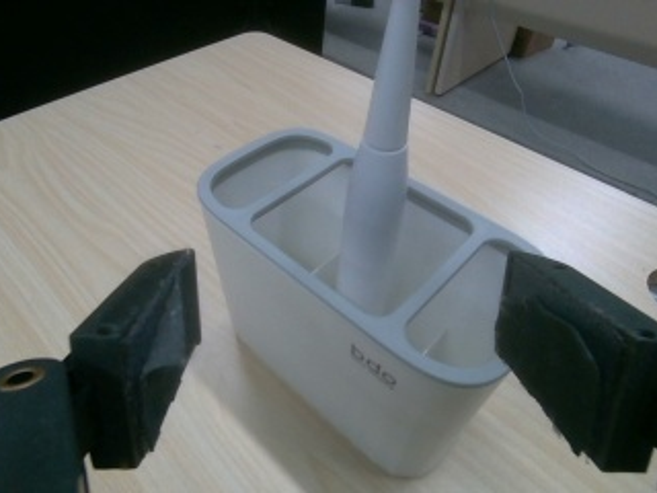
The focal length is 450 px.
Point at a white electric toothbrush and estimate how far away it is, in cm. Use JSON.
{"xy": [378, 175], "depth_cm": 15.9}
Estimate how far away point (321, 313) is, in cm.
16.3
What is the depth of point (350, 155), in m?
0.21
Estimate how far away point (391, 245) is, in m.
0.18
